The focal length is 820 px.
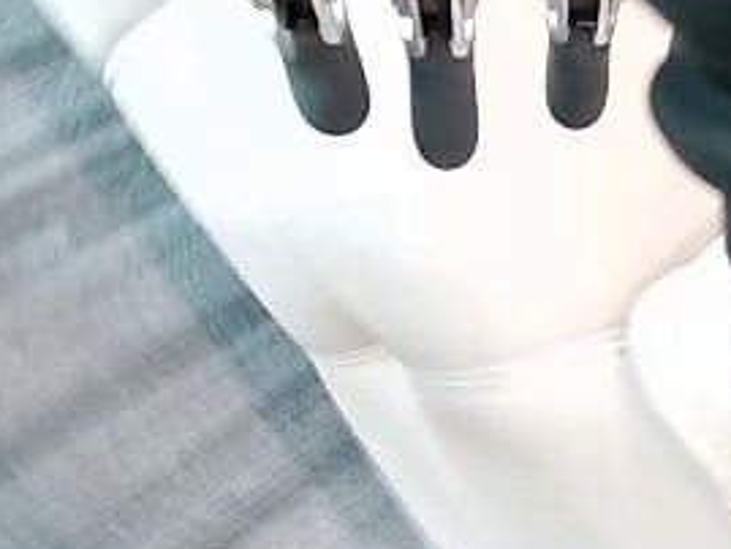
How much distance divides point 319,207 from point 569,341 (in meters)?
0.121

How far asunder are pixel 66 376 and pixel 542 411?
379 millimetres

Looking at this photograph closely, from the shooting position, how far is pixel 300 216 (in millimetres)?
372

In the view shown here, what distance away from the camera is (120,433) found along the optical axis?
0.597m

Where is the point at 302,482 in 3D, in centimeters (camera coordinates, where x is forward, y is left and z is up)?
(63.1, 4.3, -15.2)

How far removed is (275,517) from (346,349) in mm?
242

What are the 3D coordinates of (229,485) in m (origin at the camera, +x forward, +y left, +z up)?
(0.615, 0.090, -0.147)

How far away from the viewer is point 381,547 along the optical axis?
644mm

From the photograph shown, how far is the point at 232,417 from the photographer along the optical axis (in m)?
0.620

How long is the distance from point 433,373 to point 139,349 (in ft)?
1.006

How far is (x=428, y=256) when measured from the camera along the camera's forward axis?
1.006 feet

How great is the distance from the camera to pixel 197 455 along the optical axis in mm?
610

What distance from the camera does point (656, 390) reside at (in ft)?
0.895

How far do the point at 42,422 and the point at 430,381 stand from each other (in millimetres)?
317

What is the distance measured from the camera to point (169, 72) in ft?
1.289

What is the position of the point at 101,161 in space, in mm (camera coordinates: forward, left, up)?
(608, 165, 74)

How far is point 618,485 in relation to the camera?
292 millimetres
